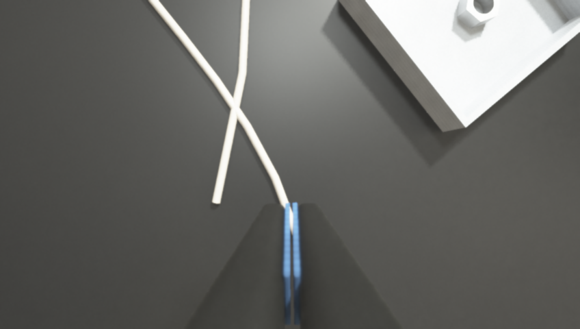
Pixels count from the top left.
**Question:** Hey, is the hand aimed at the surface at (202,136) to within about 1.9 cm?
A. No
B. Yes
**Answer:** A

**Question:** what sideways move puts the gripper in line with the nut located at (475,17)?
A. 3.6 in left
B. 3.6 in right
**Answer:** B

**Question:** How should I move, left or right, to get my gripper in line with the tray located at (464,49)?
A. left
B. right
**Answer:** B

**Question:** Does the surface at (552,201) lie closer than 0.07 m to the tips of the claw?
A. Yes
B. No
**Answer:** B

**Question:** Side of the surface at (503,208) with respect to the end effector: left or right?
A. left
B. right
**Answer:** B

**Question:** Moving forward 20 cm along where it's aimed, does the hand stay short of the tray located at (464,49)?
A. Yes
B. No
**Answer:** B

